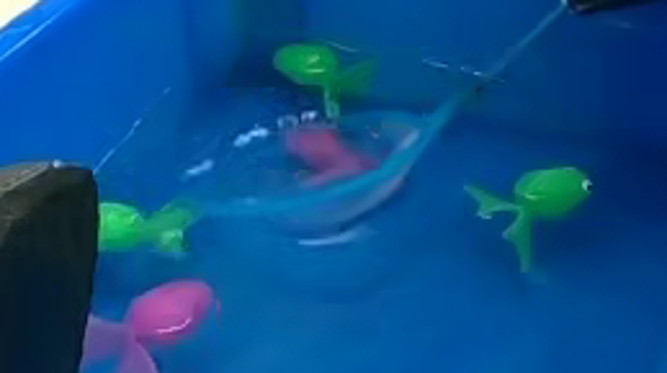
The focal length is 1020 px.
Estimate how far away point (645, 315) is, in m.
0.27
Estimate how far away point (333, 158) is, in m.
0.33
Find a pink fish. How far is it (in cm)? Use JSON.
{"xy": [160, 317], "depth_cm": 26.2}
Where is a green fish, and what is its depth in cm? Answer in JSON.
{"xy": [310, 65], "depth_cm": 34.4}
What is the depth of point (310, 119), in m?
0.34
